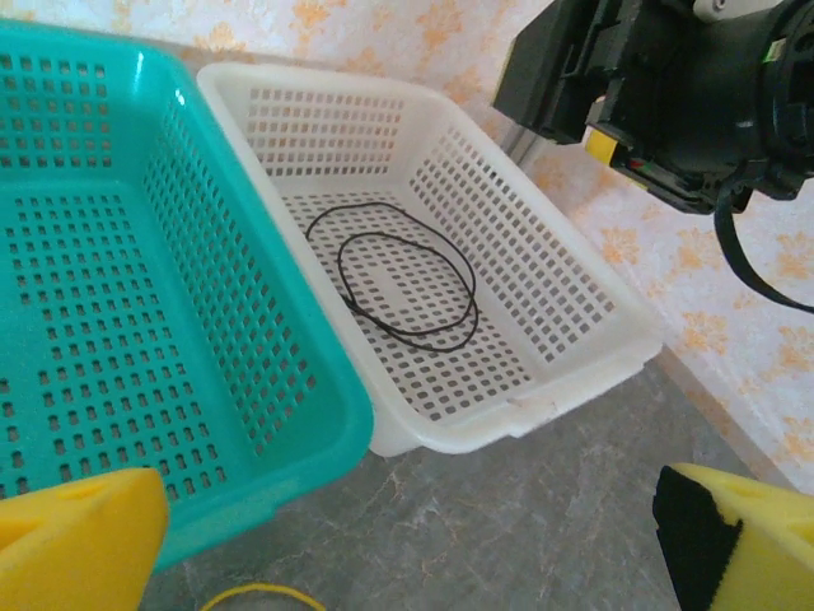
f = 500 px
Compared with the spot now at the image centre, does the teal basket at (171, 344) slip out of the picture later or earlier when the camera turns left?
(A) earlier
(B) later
B
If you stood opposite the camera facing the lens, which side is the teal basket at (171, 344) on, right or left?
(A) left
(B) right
B
